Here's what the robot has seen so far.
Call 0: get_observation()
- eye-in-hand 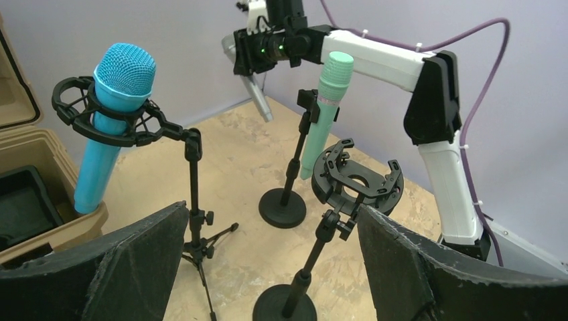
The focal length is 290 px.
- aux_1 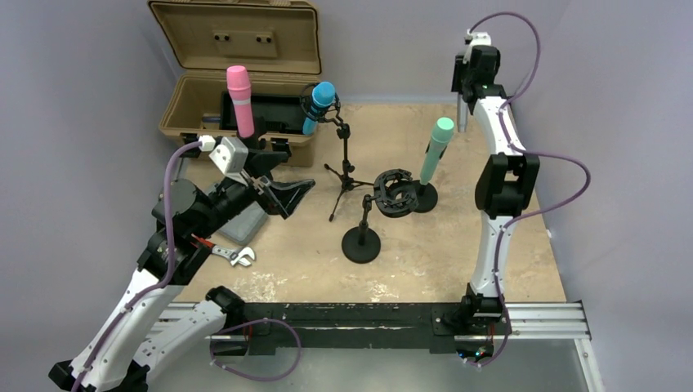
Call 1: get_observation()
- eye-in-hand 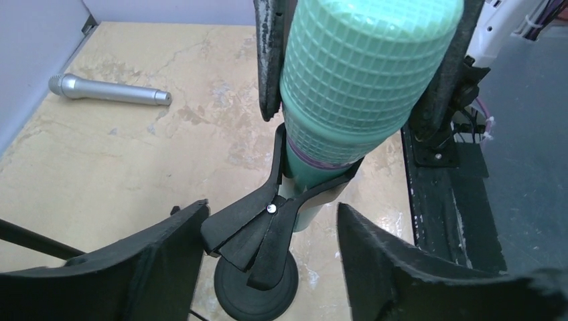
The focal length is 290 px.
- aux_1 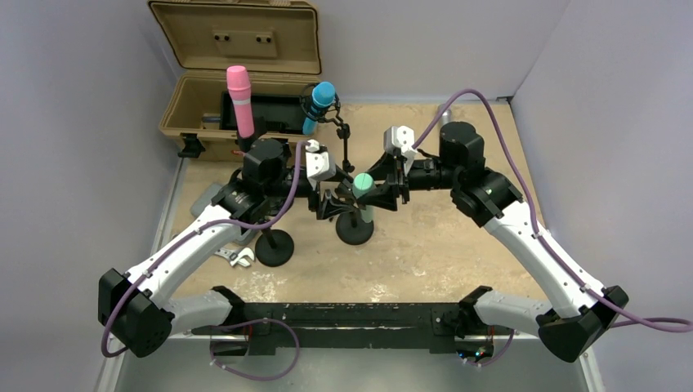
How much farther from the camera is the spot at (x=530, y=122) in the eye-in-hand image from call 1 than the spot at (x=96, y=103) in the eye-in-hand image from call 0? 24.2 cm.
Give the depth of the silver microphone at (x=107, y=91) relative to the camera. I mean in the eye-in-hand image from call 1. 54.4 cm.
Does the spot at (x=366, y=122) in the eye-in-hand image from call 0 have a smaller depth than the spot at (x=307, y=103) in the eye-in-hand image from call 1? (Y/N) N.
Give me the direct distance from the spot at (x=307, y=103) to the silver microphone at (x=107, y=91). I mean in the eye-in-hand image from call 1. 59.6 cm.
